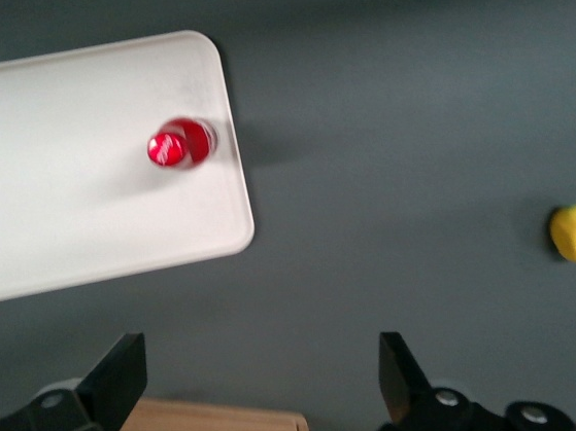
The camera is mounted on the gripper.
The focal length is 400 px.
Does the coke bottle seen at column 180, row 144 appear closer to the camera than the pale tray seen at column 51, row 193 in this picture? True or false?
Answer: True.
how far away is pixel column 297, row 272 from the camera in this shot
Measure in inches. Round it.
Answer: Pixel column 297, row 272 appears at a camera distance of 21 inches.
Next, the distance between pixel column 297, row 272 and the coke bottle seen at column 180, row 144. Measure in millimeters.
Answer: As the crow flies, pixel column 297, row 272 to the coke bottle seen at column 180, row 144 is 275 millimeters.
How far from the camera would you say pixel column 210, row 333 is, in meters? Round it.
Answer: Seen from the camera, pixel column 210, row 333 lies at a depth of 0.53 meters.
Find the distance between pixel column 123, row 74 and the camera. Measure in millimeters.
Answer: From the viewpoint of this photo, pixel column 123, row 74 is 443 millimeters away.
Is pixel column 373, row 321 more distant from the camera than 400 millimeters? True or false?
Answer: True.
